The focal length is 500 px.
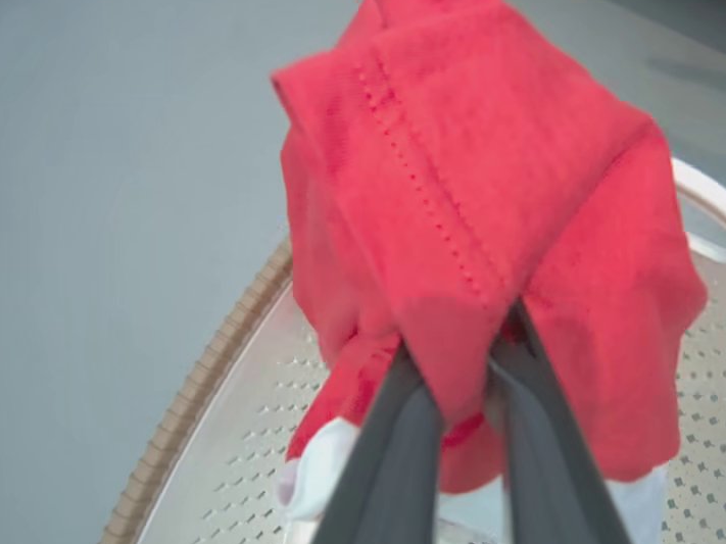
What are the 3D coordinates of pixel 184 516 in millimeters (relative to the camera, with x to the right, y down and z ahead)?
(-69, 96, 212)

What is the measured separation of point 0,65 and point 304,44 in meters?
0.243

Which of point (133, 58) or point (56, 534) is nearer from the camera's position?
point (56, 534)

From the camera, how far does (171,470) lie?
203 millimetres

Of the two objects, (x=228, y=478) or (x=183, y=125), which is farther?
(x=183, y=125)

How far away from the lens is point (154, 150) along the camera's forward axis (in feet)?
1.277

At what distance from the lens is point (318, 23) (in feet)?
1.276

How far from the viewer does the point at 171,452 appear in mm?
201

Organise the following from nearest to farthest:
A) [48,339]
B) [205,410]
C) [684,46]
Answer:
[205,410], [684,46], [48,339]

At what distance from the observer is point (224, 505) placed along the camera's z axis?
0.748 ft

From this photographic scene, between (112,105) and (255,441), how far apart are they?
29.5cm

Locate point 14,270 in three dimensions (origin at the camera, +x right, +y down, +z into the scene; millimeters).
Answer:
(-239, -1, 390)

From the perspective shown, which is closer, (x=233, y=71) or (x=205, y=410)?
(x=205, y=410)

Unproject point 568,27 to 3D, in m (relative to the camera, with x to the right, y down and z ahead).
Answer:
(0.151, -0.183, 0.346)

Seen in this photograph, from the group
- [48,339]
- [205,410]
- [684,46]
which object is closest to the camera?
[205,410]

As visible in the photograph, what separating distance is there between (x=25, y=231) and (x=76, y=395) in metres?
0.126

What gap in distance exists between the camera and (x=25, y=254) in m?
0.391

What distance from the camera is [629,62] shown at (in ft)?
1.076

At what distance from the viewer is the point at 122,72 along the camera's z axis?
410 mm

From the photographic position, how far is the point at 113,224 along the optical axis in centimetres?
38.3

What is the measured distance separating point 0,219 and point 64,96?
0.102 m

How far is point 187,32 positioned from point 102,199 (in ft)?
0.470

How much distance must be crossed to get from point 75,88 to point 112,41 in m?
0.046
